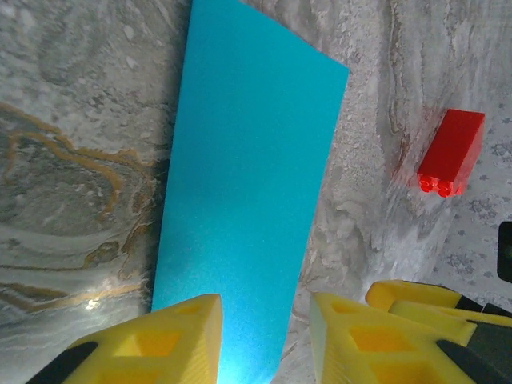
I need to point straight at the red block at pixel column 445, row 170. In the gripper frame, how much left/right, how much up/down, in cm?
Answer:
To line the gripper up with the red block at pixel column 445, row 170 in its own frame, it should move 16.7 cm right and 3.3 cm down.
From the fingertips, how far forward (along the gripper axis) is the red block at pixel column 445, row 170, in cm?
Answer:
Roughly 20.1 cm.
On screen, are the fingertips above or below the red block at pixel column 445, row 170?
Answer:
In the camera image, the fingertips are below the red block at pixel column 445, row 170.
